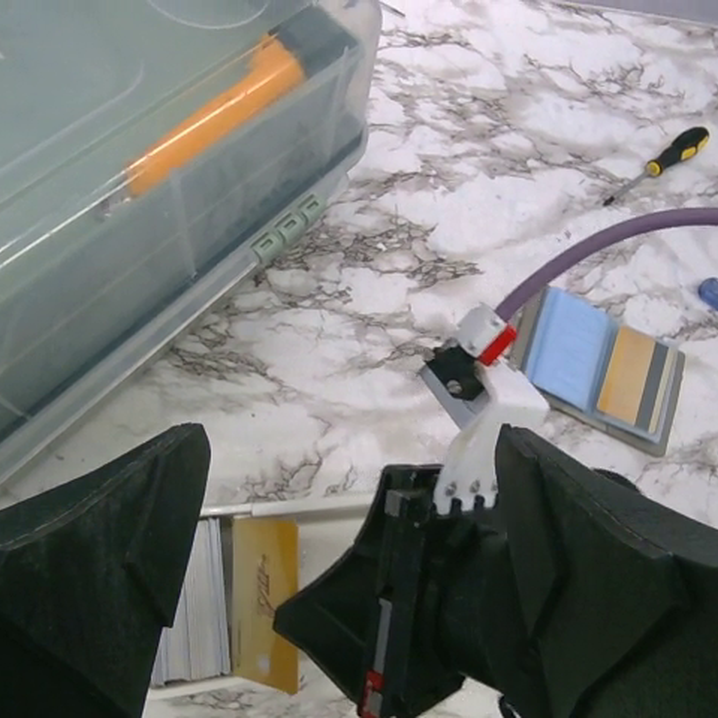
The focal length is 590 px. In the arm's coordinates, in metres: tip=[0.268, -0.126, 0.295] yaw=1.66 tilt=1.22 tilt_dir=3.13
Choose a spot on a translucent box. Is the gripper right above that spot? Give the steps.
Translucent box: pixel (108, 160)
Going straight down, the gripper lands at: (269, 513)
Error right in the image ≈ -0.089 m
Error up in the image ≈ 0.136 m
Image right, in the arm's axes = (cos(yaw), sin(yaw)) = (cos(1.66), sin(1.66)) = (-0.089, 0.996)
Image up, in the arm's axes = (-sin(yaw), cos(yaw)) = (-0.996, -0.089)
Move = error right × image right + error up × image up = -0.089 × (-0.089, 0.996) + 0.136 × (-0.996, -0.089) = (-0.128, -0.101) m
Goal = tip + move = (0.268, -0.126) + (-0.128, -0.101) = (0.140, -0.227) m
Distance to move = √((-0.128)² + (-0.101)²) = 0.163 m
Lined up (within 0.02 m)? 0.163 ≥ 0.02, so no
